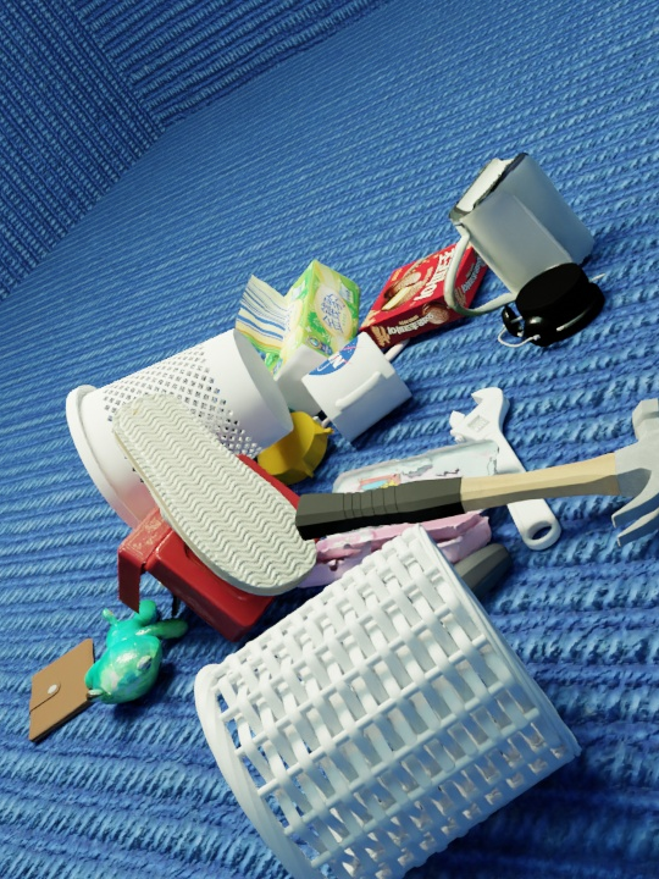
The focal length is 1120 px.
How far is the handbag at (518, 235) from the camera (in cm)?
123.6
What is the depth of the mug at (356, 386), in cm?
126.2
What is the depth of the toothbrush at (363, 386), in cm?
137.2
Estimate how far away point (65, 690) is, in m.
1.25
